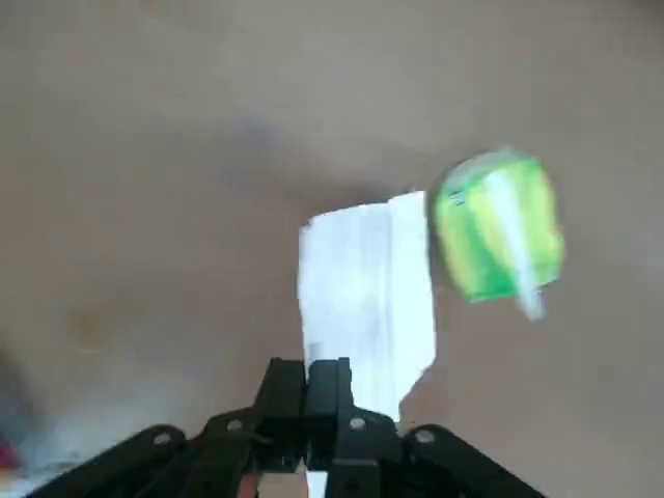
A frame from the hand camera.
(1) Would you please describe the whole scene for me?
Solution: The view looks down past a black gripper at a plain brownish surface. A white, paper-like piece lies partly beneath the gripper, and to its right is a blurry green and yellow object with a white strip across it. Some indistinct items are just visible at the lower left edge.
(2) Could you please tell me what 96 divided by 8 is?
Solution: 12
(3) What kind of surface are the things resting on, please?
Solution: A plain brownish surface
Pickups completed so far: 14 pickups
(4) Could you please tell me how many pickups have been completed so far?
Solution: 14 pickups
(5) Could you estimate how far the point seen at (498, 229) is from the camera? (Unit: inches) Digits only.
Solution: 15.4
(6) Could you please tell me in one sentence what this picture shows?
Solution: A black gripper is positioned over a piece of white, paper-like material, with a blurry green and yellow object lying nearby.
